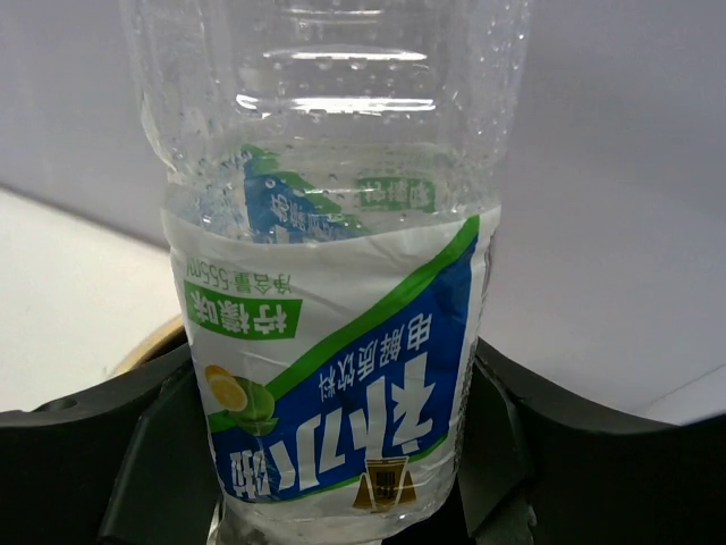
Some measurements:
[request] Check which of point (66, 78) and point (157, 182) is farther from the camera.
A: point (157, 182) B: point (66, 78)
[reply] A
[request] i need the depth for point (155, 190)
A: 0.505 metres B: 0.315 metres C: 0.811 metres
[reply] A
[request] What's the depth to point (166, 58)?
A: 0.193 metres B: 0.097 metres C: 0.386 metres
[reply] C
